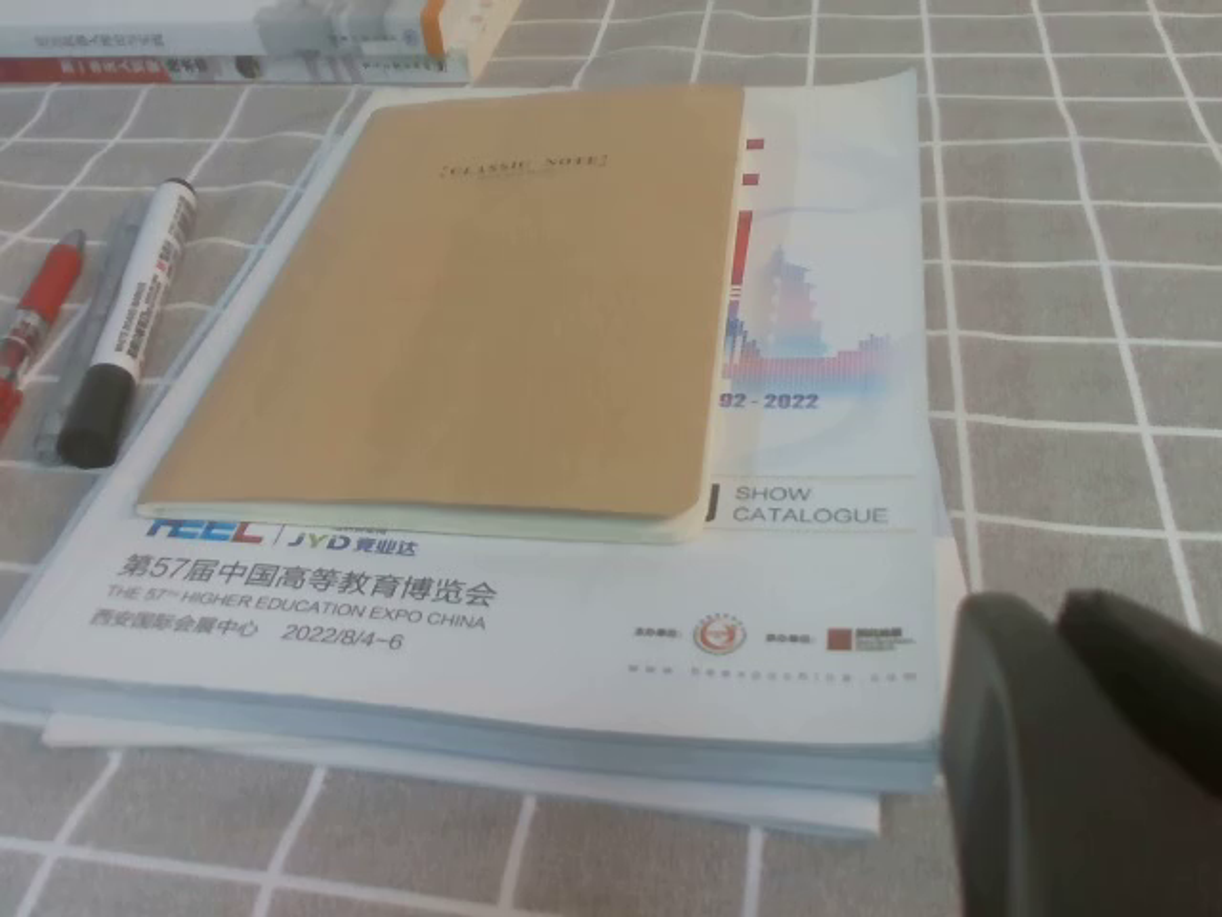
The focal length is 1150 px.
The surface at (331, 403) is 2.4 centimeters above the table.
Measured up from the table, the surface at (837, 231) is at 1.7 centimeters.
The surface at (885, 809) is 0.0 centimeters above the table.
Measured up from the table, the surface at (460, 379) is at 2.5 centimeters.
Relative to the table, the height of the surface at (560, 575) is 1.5 centimeters.
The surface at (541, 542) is 1.5 centimeters above the table.
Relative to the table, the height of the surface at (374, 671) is 1.6 centimeters.
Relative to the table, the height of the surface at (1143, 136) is 0.0 centimeters.
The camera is 21.6 centimeters above the table.
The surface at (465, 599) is 1.5 centimeters above the table.
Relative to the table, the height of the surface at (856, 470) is 1.6 centimeters.
